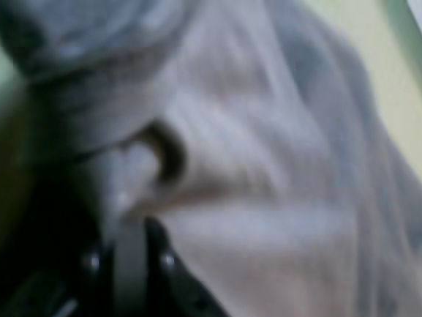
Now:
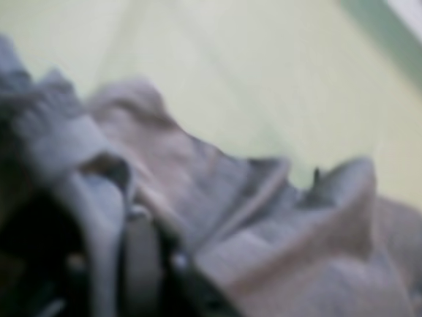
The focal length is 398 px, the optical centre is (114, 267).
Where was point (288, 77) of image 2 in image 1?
out of view
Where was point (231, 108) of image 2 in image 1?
out of view
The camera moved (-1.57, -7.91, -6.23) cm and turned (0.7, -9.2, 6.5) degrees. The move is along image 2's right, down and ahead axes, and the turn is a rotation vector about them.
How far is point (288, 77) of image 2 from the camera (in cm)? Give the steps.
Same point in image 1: out of view, so can't triangulate
Depth ≈ 32.9 cm
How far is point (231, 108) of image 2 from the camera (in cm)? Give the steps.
Same point in image 1: out of view, so can't triangulate
Depth ≈ 29.1 cm
